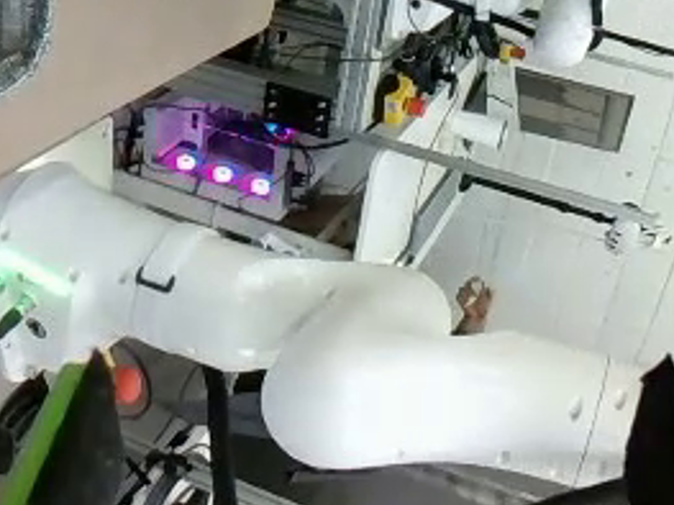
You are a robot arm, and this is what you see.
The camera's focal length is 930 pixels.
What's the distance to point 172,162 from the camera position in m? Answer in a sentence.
Point 172,162 sits 2.56 meters from the camera.
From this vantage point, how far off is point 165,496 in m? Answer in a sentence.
In camera coordinates, point 165,496 has a depth of 1.12 meters.
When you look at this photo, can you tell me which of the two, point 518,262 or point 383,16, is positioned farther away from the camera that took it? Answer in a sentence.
Of point 518,262 and point 383,16, the one farther from the camera is point 518,262.
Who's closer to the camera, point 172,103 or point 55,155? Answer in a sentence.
In the depth comparison of point 172,103 and point 55,155, the closer one is point 55,155.
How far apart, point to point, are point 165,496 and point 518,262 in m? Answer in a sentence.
The vector from point 165,496 to point 518,262 has a length of 2.78 meters.
